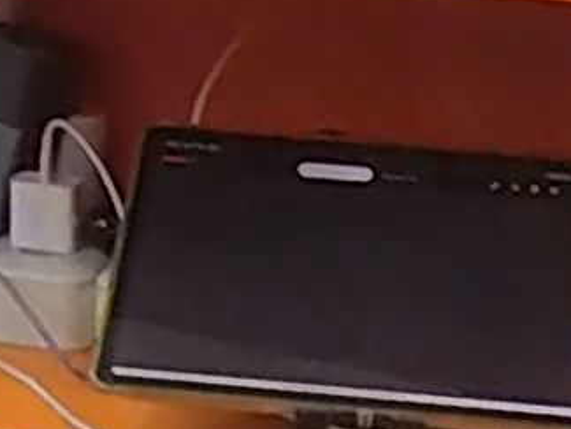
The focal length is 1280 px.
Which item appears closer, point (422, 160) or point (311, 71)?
point (422, 160)

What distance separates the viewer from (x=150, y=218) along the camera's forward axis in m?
0.69

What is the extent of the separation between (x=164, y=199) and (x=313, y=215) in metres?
0.08

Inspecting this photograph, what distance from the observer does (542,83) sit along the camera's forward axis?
940 mm

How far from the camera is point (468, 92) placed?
92.5 centimetres

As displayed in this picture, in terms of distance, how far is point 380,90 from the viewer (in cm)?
89.6

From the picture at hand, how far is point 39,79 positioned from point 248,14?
15.7 cm

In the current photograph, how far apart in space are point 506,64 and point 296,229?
10.84 inches

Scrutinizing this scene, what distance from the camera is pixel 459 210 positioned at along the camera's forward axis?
2.363 feet

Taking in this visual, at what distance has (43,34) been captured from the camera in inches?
31.34

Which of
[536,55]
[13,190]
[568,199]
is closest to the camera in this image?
[568,199]

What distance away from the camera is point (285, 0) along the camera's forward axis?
30.60 inches

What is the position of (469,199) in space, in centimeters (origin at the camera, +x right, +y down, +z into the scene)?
(10.4, -0.8, 71.7)

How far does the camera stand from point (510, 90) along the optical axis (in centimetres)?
93.4

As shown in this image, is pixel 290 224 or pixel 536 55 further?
pixel 536 55

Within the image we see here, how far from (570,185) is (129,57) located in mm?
286

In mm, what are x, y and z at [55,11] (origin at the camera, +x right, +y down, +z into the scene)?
(-136, -120, 767)

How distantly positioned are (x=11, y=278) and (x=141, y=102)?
144 millimetres

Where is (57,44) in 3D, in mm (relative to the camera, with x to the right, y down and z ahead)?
(-142, -105, 804)

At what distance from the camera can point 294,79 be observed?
0.84 metres

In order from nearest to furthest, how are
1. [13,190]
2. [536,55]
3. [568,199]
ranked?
[568,199] < [13,190] < [536,55]

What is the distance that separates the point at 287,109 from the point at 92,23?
0.16m

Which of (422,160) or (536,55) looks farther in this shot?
(536,55)
